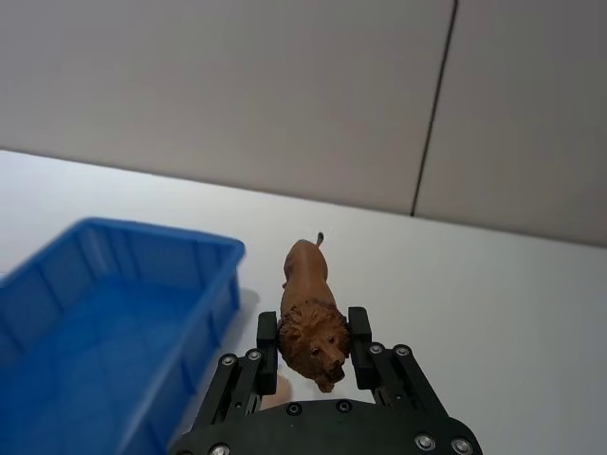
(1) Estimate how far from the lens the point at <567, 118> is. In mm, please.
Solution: 398 mm from the camera.
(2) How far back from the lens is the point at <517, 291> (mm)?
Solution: I'd say 395 mm.
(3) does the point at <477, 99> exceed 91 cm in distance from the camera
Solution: No
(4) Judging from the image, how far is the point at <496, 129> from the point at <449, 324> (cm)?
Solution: I'd say 23.3 cm.
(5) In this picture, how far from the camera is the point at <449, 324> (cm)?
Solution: 35.8 cm.
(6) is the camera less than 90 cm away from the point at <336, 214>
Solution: Yes
